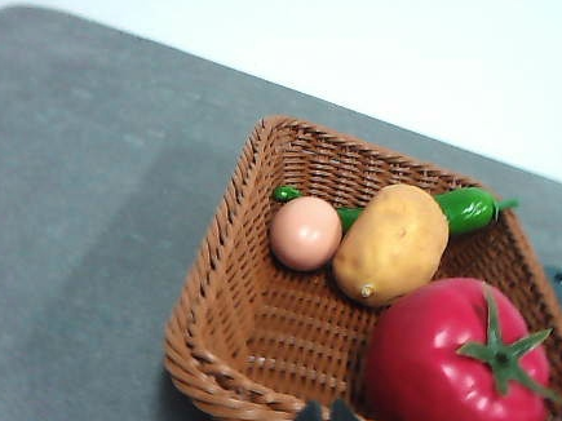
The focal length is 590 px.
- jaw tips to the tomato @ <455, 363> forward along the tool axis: 11 centimeters
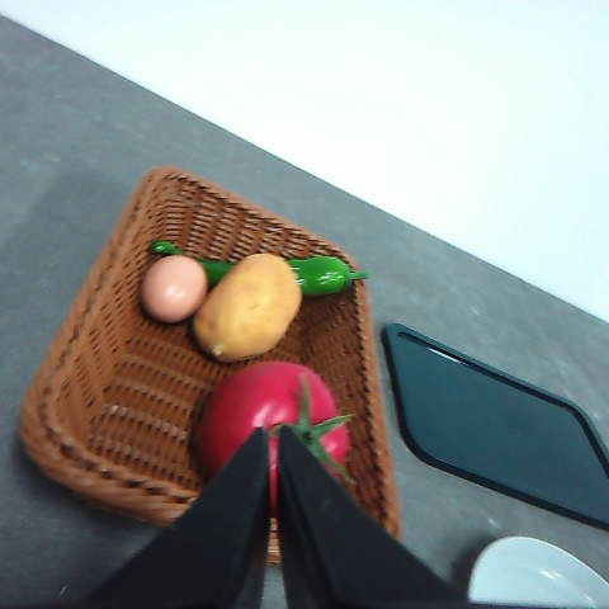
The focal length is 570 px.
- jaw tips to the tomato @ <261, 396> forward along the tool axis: 16 centimeters
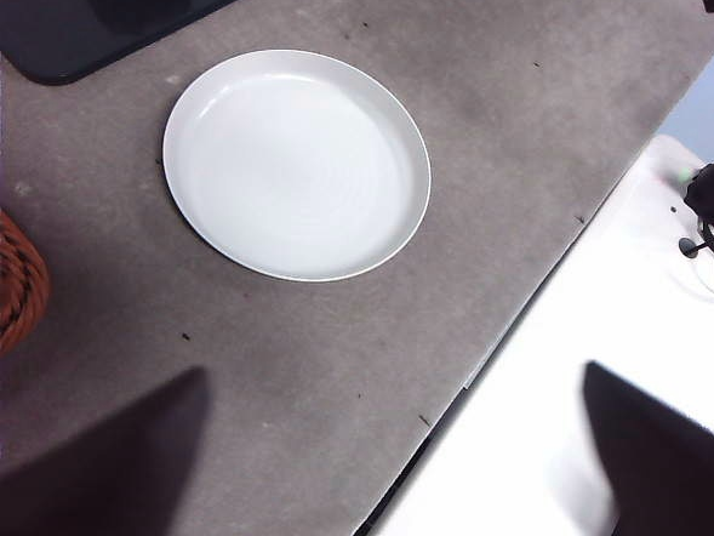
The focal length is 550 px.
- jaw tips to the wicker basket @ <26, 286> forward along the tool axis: 14 centimeters
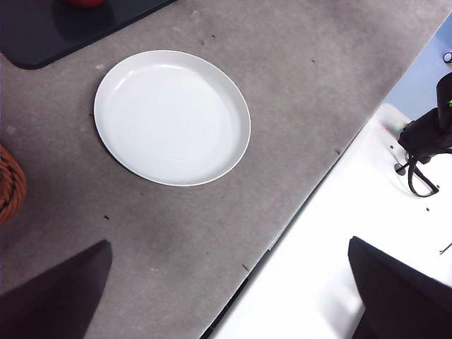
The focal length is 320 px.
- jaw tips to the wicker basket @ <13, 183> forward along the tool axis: 14 centimeters
